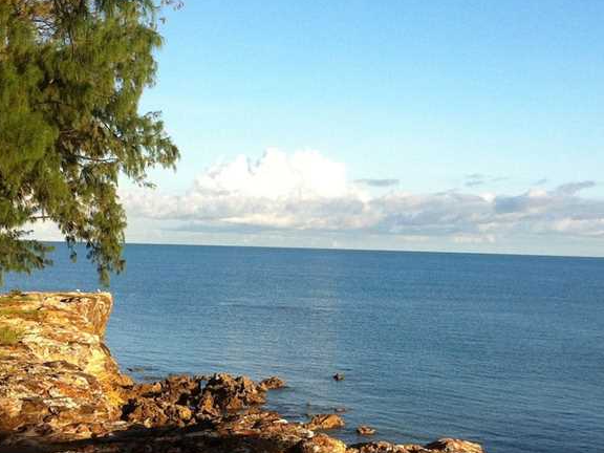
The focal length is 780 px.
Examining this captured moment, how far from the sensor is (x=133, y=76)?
62.6 ft

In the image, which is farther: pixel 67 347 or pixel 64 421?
pixel 67 347

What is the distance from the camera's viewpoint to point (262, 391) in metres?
41.9

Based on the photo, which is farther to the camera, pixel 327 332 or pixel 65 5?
pixel 327 332

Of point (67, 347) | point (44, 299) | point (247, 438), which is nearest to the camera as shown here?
point (247, 438)

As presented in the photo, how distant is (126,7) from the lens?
1546 centimetres

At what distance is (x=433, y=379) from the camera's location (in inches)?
1952

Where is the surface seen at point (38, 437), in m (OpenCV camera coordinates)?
(-5.28, 4.23, 15.76)

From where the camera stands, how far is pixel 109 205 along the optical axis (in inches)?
943

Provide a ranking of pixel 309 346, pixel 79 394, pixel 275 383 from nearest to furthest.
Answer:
pixel 79 394 → pixel 275 383 → pixel 309 346

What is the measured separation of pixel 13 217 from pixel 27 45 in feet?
17.2

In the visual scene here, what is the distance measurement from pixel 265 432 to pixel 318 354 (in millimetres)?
44158

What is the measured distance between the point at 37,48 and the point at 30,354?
10.5m

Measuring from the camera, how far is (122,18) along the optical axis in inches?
642

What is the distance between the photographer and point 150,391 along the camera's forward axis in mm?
34949

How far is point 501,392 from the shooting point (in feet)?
150

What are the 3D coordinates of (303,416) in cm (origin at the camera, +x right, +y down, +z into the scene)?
(8, 912, 3755)

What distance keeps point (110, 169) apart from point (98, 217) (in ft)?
7.46

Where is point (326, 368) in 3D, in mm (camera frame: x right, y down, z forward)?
(1674, 9598, 52808)

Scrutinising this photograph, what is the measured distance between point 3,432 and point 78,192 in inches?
325

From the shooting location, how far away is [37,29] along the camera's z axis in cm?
1703

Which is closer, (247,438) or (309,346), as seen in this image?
(247,438)

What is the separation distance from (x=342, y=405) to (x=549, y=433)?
1049 centimetres
